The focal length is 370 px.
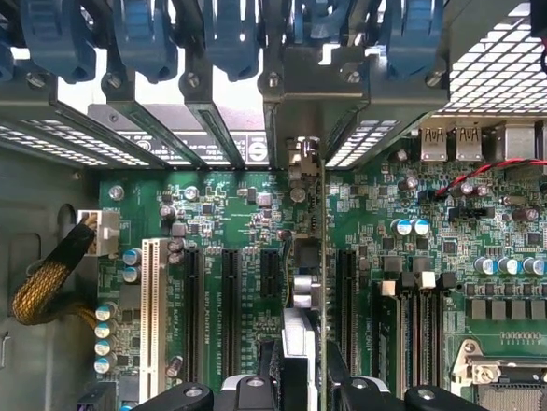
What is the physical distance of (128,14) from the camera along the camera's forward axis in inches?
3.12

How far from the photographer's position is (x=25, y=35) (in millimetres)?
81

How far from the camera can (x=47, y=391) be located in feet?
0.548

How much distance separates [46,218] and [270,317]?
0.122 metres

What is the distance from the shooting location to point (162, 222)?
20.3cm

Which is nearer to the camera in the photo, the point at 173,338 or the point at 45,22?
the point at 45,22

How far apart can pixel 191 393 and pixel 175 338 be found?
0.107 metres

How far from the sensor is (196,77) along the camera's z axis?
0.310 feet

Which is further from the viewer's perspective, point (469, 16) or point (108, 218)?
point (108, 218)

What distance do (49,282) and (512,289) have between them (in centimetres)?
22.4

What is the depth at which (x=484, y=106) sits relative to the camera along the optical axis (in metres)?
0.159

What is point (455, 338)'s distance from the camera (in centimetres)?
19.7

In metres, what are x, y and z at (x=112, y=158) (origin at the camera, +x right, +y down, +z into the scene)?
(-0.075, -0.022, 0.171)

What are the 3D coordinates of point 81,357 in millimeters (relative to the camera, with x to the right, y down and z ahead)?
(-104, 82, 194)

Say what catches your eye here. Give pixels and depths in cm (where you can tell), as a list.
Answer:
- gpu (299, 346)
- motherboard (224, 210): 20.3 cm

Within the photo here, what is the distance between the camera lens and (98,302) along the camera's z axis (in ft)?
0.653

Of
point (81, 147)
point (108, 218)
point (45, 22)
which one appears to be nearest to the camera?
point (45, 22)

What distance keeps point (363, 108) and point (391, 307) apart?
0.111 metres
